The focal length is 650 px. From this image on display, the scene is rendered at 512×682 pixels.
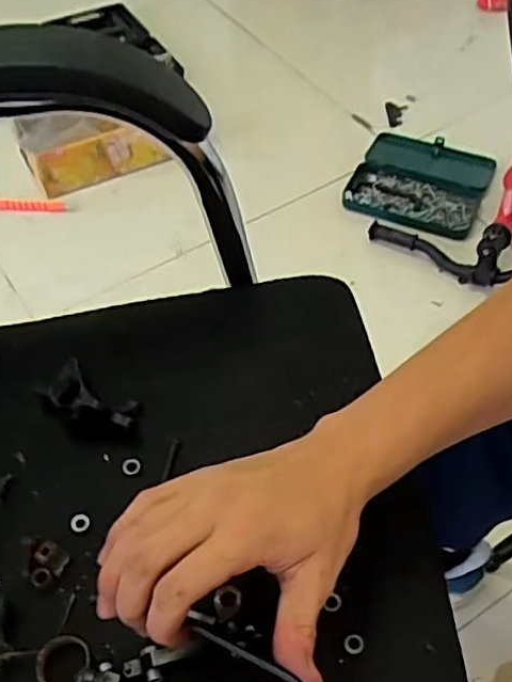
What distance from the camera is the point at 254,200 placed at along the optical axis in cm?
141.6

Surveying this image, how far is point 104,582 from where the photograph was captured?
0.307 metres

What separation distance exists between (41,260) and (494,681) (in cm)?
97.7

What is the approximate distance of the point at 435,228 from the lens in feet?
3.965

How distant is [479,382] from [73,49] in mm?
287

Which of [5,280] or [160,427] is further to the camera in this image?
[5,280]

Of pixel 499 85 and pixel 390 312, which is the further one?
pixel 499 85

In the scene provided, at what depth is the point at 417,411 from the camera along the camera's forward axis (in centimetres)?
34.7

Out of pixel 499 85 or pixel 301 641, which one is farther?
pixel 499 85

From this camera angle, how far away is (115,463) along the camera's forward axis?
1.479ft

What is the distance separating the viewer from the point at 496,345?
0.364 m

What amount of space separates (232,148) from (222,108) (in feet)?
0.252

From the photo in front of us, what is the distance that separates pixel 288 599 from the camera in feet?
0.956

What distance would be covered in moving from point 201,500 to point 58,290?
91.7 cm

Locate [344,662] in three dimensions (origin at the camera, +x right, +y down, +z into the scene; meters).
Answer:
(0.052, 0.188, 0.354)

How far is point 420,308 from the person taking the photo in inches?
44.39

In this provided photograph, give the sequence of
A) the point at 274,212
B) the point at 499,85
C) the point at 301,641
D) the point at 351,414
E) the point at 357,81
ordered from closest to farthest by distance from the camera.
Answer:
the point at 301,641
the point at 351,414
the point at 274,212
the point at 499,85
the point at 357,81

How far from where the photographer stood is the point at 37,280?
3.819ft

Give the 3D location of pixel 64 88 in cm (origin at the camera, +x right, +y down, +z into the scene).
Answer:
(-10.8, -14.0, 39.8)

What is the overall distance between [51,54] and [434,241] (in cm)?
90.9

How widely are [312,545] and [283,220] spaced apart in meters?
0.993

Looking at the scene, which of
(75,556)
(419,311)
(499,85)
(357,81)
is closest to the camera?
(75,556)

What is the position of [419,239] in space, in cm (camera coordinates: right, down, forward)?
(28.9, -17.1, 117.4)
